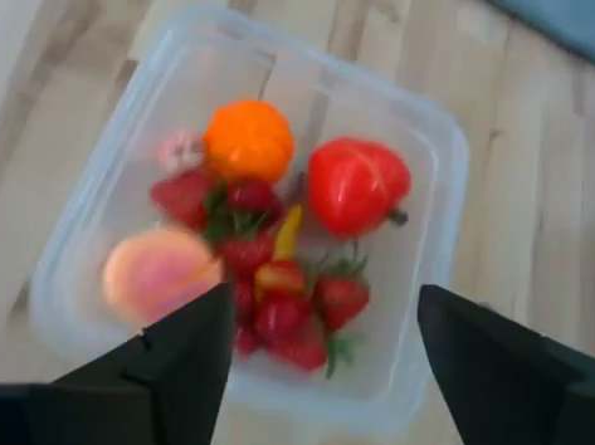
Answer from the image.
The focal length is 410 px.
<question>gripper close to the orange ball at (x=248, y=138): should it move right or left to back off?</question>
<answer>right</answer>
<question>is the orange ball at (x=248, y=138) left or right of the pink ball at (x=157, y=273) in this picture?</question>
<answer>right</answer>
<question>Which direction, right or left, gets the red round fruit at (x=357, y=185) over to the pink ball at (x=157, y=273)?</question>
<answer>left</answer>
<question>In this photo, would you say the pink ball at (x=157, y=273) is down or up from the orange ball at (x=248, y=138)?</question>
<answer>down</answer>
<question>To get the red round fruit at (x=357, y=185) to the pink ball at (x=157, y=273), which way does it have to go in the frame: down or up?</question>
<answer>down</answer>
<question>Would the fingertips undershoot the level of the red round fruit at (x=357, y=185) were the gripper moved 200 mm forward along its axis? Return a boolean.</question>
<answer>false</answer>
